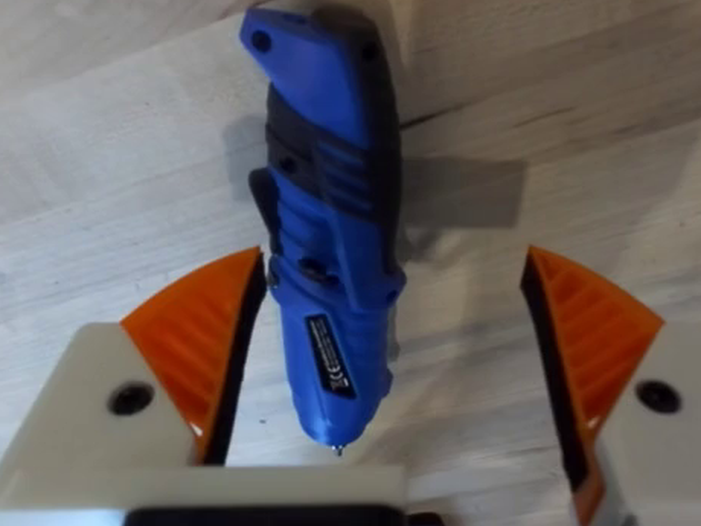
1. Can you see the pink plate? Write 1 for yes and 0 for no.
0
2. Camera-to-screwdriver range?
0.21 m
